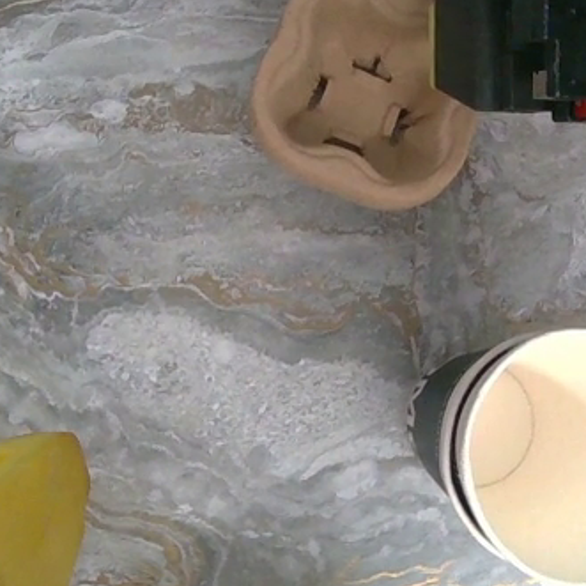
If you extend the line from the plain tan pulp cup carrier through the takeout coffee beyond the takeout coffee, does it keep heading left or right horizontally? right
Suppose the image is mirrored across its horizontal midline. Is the takeout coffee then left or right of centre? right
